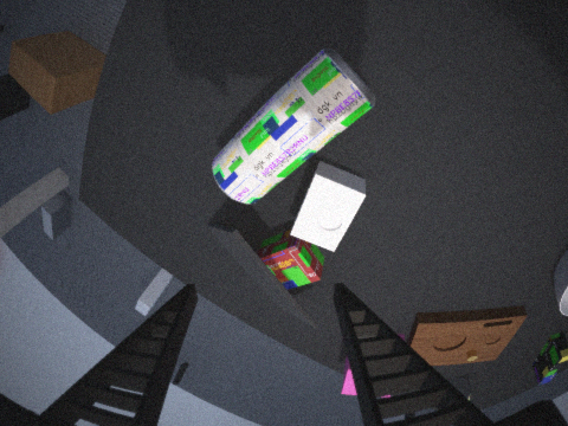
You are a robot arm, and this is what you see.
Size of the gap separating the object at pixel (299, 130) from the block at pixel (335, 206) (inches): 0.5
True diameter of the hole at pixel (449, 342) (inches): 2.0
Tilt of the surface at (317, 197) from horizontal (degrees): 0
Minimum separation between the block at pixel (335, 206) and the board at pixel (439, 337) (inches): 6.5
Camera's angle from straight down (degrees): 35
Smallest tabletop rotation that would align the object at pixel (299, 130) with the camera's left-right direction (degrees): 45
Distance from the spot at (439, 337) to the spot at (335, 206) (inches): 10.0
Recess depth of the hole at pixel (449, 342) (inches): 0.2
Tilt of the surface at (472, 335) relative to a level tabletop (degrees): 1
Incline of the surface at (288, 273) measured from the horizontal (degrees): 0
